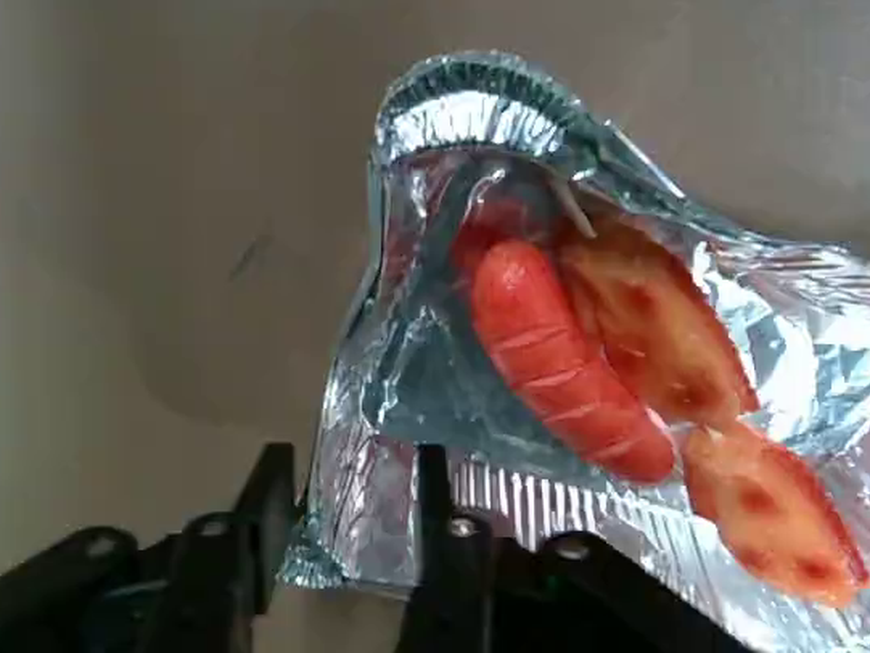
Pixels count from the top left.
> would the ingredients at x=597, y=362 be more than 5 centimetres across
No
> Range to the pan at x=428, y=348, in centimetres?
Approximately 18.3 centimetres
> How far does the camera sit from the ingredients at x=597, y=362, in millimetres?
Approximately 181 millimetres
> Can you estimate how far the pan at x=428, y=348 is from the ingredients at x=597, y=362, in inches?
Approximately 1.9 inches
